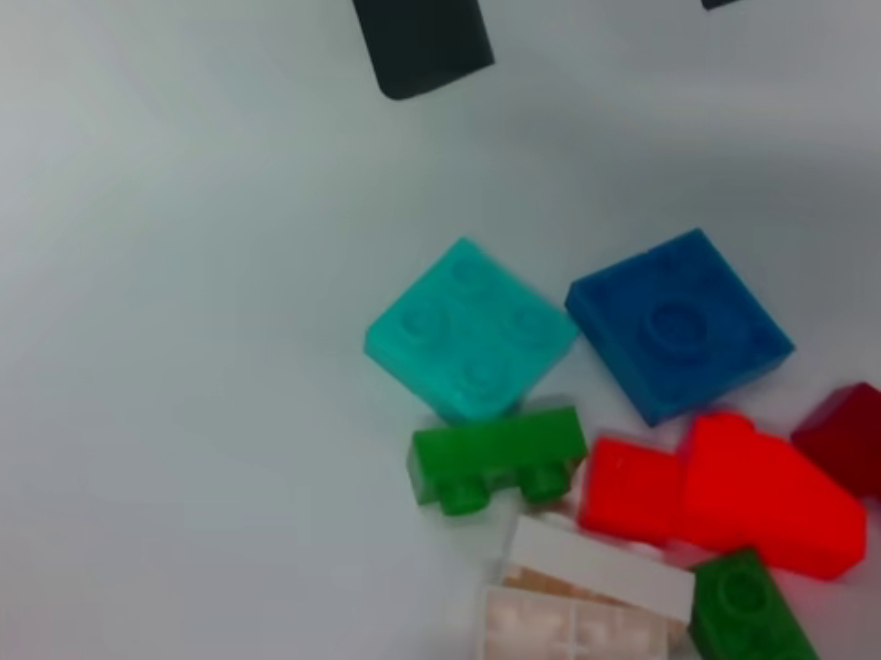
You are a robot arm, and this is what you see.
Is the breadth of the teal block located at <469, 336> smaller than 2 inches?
Yes.
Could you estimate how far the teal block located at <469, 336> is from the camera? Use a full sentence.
In this image, the depth of the teal block located at <469, 336> is roughly 22.2 centimeters.
